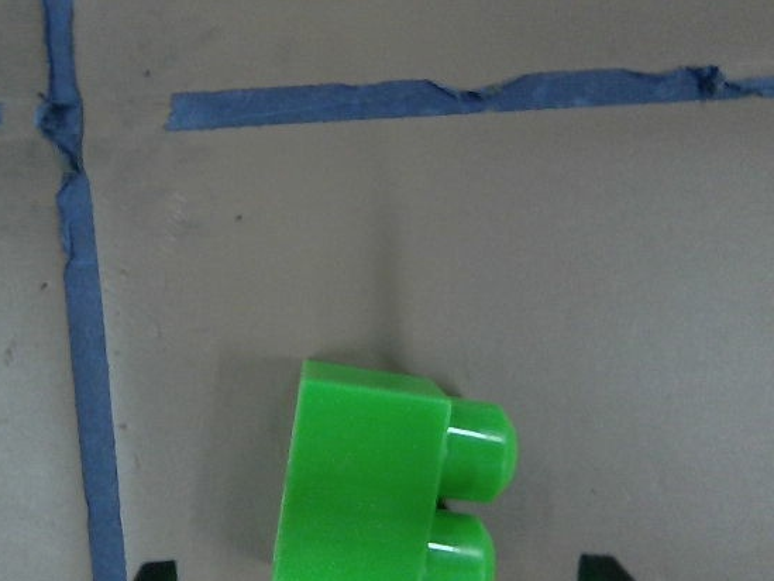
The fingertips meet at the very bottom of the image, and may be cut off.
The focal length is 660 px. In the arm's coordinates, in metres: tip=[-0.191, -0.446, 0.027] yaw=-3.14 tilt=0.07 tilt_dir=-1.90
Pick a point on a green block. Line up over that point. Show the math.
Green block: pixel (368, 554)
Spot straight below the gripper: (372, 568)
Error right in the picture ≈ -0.001 m
Error up in the picture ≈ 0.004 m
Picture right, in the arm's axes = (cos(yaw), sin(yaw)) = (cos(-3.14), sin(-3.14)) = (-1.000, -0.002)
Picture up, in the arm's axes = (-sin(yaw), cos(yaw)) = (0.002, -1.000)
Move = error right × picture right + error up × picture up = -0.001 × (-1.000, -0.002) + 0.004 × (0.002, -1.000) = (0.001, -0.004) m
Goal = tip + move = (-0.191, -0.446) + (0.001, -0.004) = (-0.190, -0.450) m
Length of the move = √(0.001² + (-0.004)²) = 0.004 m
Lined up already (within 0.02 m)? 0.004 < 0.02, so yes
